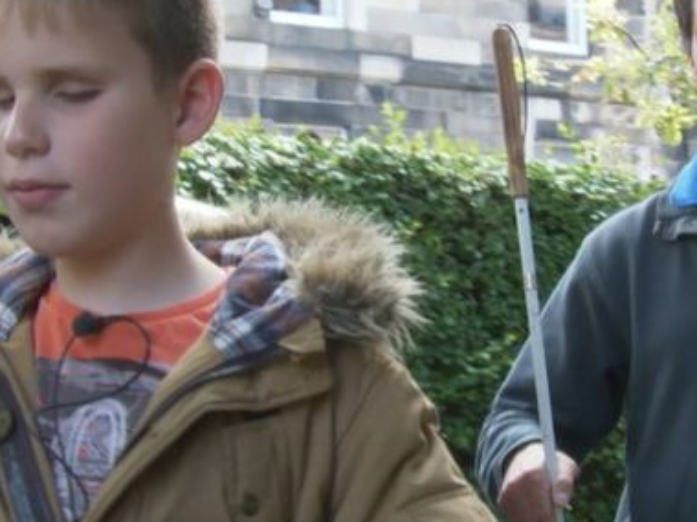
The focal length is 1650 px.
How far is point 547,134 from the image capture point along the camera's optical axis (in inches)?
737

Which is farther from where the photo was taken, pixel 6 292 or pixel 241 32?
pixel 241 32

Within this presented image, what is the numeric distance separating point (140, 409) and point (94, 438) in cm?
7

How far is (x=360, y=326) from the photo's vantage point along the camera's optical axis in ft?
6.08

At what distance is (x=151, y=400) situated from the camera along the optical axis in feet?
5.87

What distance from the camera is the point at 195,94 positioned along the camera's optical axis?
6.47 feet

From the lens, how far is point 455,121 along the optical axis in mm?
18097

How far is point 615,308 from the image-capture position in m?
2.99

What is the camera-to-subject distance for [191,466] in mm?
1773

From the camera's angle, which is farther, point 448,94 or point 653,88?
point 448,94

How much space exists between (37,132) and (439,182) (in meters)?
4.41

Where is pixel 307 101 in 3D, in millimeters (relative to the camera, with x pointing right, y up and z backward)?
(-429, 1649, -17085)

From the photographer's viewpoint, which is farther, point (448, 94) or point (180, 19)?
point (448, 94)

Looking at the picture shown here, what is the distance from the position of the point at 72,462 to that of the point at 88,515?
13 centimetres

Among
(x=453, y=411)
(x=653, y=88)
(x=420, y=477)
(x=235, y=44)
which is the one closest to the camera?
(x=420, y=477)

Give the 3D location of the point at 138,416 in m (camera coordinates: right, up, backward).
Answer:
(-0.23, -0.17, -1.83)

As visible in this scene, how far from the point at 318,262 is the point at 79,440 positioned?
1.11ft

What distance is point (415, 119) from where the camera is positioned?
1750 cm

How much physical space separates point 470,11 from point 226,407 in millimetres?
16832

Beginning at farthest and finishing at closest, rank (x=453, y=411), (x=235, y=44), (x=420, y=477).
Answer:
(x=235, y=44), (x=453, y=411), (x=420, y=477)

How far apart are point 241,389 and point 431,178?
442cm

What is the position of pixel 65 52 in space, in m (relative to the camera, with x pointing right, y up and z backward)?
(-0.31, 0.23, -1.83)

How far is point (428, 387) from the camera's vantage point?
5703mm
